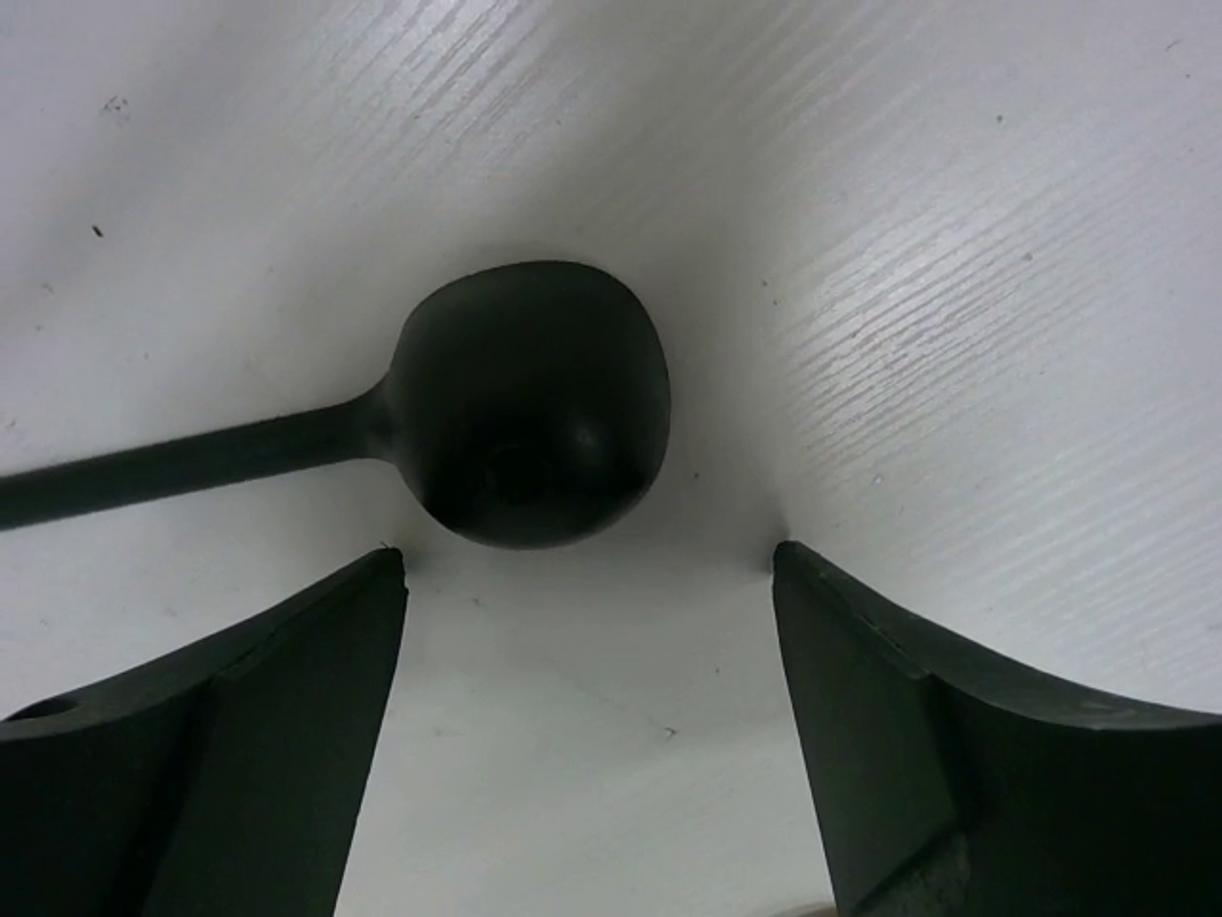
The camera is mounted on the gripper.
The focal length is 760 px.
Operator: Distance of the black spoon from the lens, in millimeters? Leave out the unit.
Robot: 108
